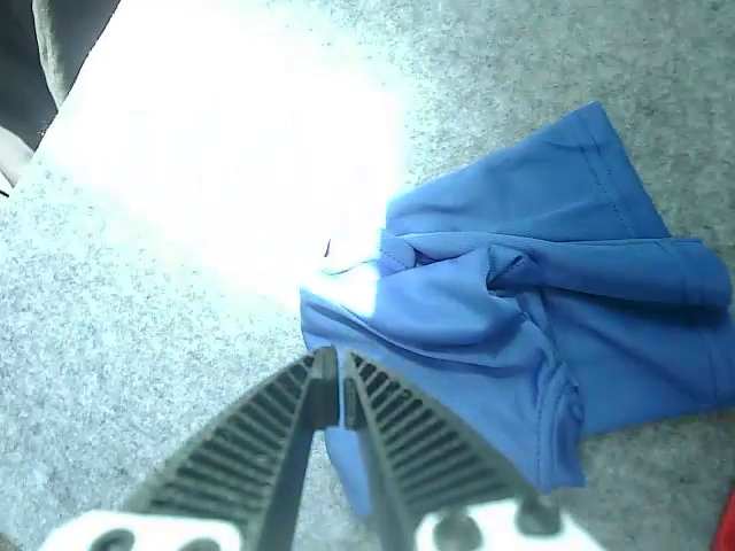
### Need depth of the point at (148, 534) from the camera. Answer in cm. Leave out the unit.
7.1

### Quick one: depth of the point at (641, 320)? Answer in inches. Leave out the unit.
10.0

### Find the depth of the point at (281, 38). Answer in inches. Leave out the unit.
12.4

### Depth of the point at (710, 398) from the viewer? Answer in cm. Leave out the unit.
24.5

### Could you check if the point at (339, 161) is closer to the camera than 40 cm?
yes

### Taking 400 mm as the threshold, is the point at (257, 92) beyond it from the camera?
no

